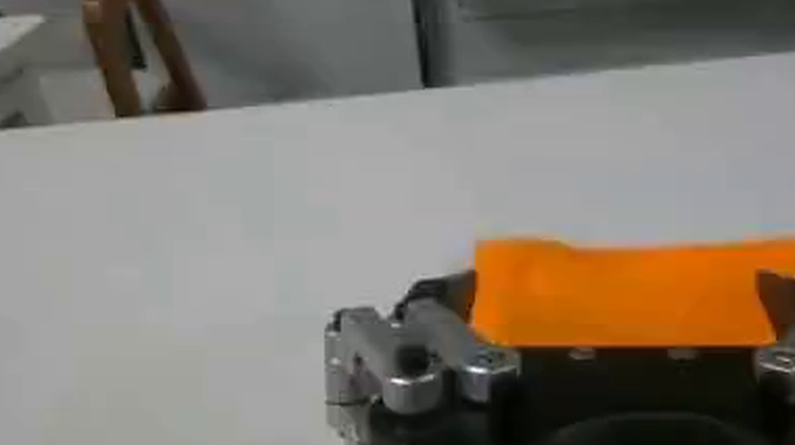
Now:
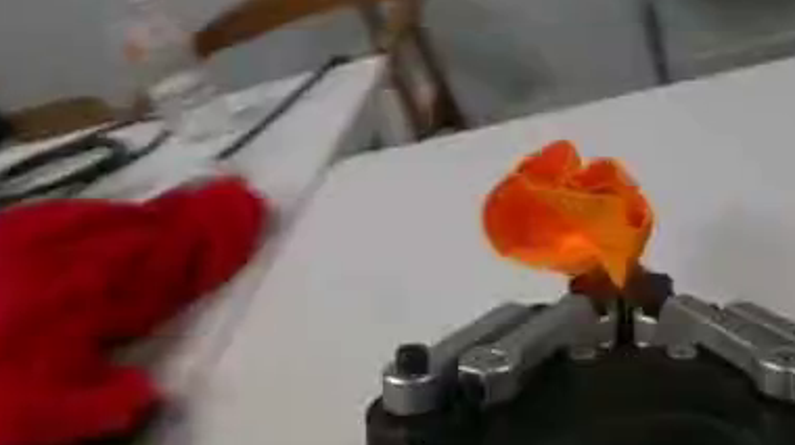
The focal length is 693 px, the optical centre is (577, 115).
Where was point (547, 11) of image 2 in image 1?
[325, 8]
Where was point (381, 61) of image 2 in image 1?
[47, 23]
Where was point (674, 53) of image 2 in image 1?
[459, 72]
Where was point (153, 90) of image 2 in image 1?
out of view
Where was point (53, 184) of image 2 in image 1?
out of view
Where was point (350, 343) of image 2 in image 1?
out of view
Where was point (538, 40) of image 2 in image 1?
[312, 39]
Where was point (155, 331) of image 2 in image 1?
out of view
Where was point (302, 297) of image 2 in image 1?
out of view
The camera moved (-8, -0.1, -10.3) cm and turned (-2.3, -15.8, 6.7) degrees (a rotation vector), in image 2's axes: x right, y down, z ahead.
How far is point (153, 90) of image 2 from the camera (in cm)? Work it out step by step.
Same point in image 1: out of view, so can't triangulate
Depth ≈ 75.8 cm
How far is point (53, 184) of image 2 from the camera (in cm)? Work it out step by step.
Same point in image 1: out of view, so can't triangulate
Depth ≈ 73.8 cm
